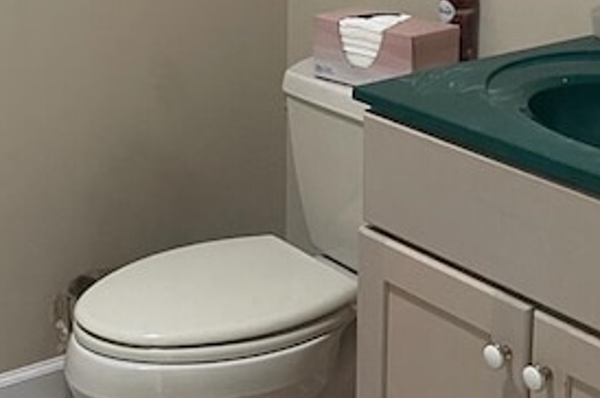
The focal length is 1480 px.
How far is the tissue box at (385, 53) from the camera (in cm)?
237.8
